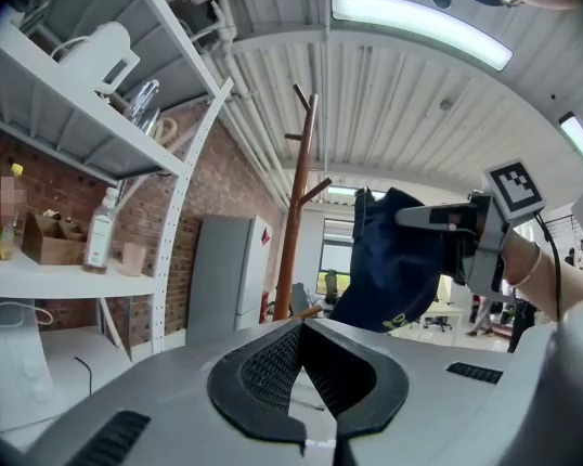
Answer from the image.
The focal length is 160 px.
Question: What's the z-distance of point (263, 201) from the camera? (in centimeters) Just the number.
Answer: 304

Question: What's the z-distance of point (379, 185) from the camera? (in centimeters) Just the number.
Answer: 295

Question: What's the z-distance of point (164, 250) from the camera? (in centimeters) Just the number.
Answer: 49

